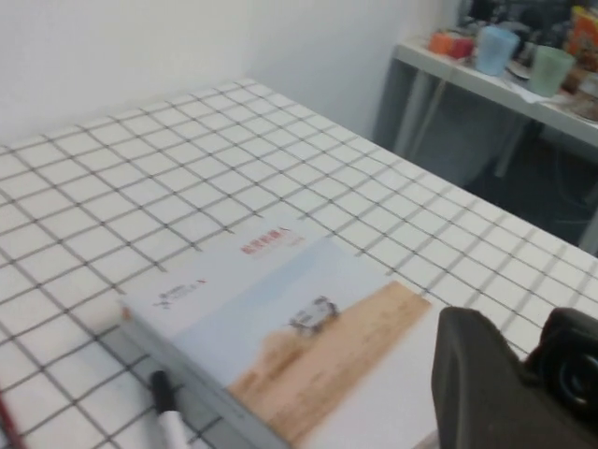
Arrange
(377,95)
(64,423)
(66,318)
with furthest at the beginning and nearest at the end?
(377,95) → (66,318) → (64,423)

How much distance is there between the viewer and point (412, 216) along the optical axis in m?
0.692

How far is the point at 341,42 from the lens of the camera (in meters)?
1.097

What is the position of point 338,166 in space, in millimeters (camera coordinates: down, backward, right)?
(-88, -755, 60)

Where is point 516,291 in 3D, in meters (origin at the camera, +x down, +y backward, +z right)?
(0.063, -0.611, 0.239)

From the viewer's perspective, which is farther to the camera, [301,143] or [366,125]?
[366,125]

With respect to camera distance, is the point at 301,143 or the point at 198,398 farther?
the point at 301,143

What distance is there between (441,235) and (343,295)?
219 millimetres

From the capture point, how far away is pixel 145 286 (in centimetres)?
46.4

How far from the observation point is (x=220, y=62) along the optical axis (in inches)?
33.96

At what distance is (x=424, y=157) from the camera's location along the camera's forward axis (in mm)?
1746

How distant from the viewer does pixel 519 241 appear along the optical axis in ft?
2.267

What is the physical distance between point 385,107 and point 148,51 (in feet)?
2.556

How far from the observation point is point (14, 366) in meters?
0.426

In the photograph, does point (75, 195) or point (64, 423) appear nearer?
point (64, 423)

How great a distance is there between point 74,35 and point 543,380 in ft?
2.185

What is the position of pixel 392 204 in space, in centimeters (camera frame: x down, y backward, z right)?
(-3.5, -70.6, 12.4)

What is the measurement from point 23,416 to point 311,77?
2.721 ft

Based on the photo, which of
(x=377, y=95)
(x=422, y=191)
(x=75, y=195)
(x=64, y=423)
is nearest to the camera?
(x=64, y=423)

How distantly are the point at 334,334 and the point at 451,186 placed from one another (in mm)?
383

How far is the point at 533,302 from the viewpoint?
60.2 centimetres

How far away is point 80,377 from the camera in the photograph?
1.407ft

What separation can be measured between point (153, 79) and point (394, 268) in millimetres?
425
